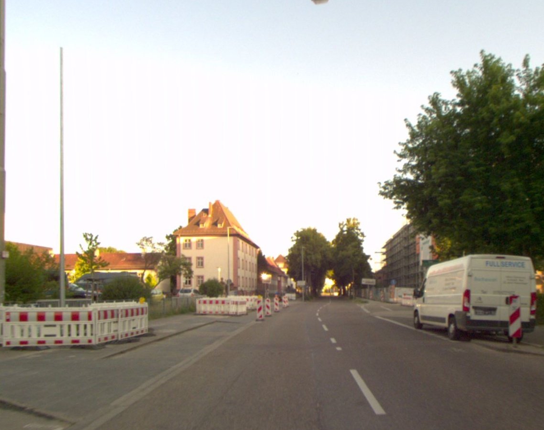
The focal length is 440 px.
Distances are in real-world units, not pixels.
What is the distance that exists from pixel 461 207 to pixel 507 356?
27.9ft

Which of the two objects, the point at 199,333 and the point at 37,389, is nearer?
the point at 37,389

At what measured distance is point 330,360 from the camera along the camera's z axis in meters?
10.0

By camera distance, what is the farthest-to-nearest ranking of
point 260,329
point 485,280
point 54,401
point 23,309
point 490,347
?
point 260,329, point 23,309, point 485,280, point 490,347, point 54,401

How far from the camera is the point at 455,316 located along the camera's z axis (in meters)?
12.0

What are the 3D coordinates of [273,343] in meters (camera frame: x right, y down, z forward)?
(0.10, 4.12, 13.46)

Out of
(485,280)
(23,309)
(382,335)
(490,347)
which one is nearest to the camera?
(490,347)

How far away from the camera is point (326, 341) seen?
45.4ft

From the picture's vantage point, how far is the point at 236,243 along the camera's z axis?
7814cm

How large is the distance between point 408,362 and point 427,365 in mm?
557

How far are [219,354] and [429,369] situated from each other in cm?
561

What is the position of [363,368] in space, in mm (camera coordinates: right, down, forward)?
(1976, 3232, 8707)

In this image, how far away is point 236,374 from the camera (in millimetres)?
8564

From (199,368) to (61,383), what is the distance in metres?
2.74

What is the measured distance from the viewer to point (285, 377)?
317 inches

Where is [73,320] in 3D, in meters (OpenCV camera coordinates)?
(-5.10, 2.76, 11.37)

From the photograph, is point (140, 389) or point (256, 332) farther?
point (256, 332)

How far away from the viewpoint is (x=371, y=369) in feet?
28.1

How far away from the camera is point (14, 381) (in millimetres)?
7993

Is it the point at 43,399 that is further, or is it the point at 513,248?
the point at 513,248

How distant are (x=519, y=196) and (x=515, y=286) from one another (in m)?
6.43

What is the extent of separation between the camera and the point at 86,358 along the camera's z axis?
10.6 m

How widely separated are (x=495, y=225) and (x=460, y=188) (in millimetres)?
2289
